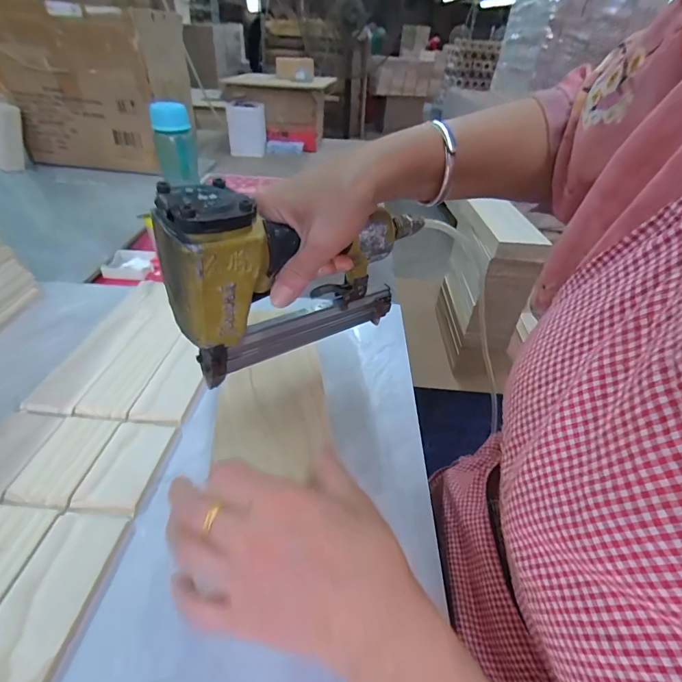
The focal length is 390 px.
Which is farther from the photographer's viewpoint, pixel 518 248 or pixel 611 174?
pixel 518 248

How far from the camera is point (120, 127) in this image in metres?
1.02

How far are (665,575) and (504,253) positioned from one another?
2.251ft

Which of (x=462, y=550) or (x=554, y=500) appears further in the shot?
(x=462, y=550)

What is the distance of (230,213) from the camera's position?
0.24 m

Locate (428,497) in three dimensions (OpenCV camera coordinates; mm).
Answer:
(81, 144, 361)

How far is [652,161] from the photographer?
0.20 m

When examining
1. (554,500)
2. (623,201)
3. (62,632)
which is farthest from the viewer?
(62,632)

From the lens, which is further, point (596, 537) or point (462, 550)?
point (462, 550)

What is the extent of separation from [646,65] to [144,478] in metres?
0.47

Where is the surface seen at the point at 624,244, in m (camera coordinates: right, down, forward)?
(0.141, -0.048, 0.195)

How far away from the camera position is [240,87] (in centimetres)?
128.9

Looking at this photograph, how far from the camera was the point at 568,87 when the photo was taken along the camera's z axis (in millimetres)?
306

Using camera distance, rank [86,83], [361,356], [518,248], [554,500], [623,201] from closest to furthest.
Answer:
[554,500], [623,201], [361,356], [518,248], [86,83]

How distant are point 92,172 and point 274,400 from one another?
1043mm

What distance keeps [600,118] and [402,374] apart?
0.33 metres

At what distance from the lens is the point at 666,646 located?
125 millimetres

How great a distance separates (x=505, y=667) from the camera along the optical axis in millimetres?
272

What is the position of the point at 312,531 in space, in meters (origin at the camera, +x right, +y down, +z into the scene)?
(-0.015, 0.102, 0.209)

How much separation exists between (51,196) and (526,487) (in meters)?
1.14

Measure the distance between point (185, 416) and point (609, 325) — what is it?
388 mm

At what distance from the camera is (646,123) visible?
7.78 inches

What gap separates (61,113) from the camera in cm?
100.9
